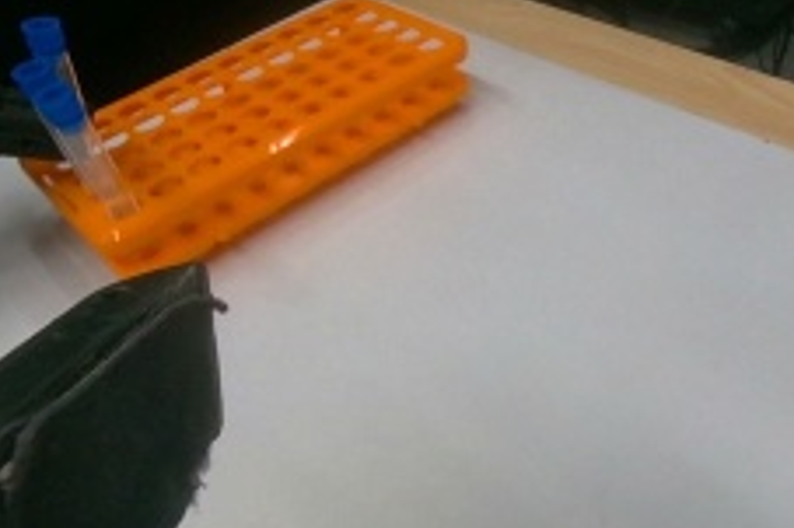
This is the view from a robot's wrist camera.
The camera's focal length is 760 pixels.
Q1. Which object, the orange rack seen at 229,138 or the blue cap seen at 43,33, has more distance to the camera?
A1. orange rack

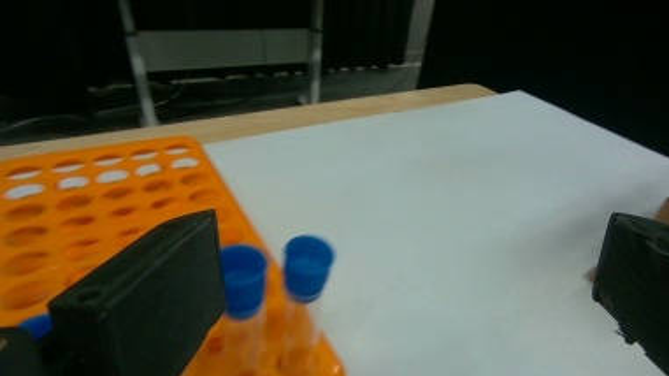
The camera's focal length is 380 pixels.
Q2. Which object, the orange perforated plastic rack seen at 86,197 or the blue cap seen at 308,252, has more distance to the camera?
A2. orange perforated plastic rack

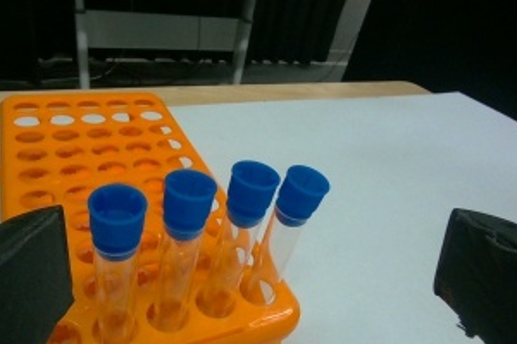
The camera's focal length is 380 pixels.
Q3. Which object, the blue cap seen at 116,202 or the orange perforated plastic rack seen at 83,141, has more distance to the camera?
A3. orange perforated plastic rack

